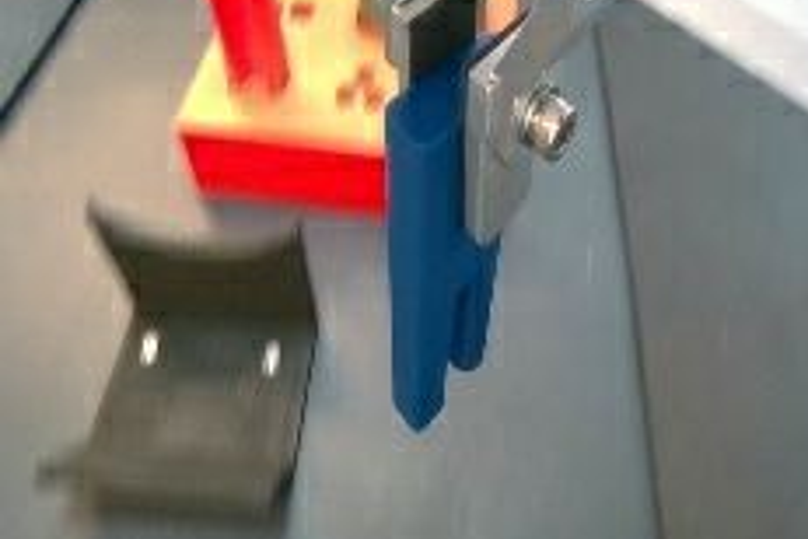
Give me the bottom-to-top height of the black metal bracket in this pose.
Its top is 6.1 cm up.
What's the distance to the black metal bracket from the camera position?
Approximately 32.3 cm.
